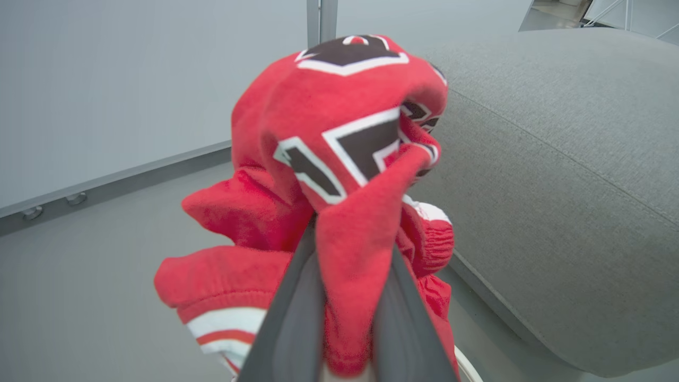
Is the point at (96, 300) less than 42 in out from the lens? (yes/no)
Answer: yes
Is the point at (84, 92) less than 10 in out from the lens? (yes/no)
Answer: no
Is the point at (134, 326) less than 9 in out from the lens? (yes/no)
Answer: no
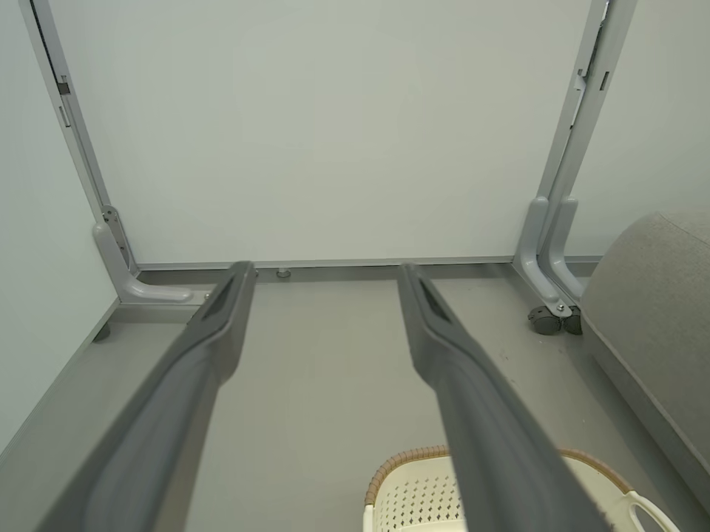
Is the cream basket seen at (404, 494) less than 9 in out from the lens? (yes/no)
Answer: no
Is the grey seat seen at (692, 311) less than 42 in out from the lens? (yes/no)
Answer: yes
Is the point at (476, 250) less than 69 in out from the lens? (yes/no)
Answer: yes
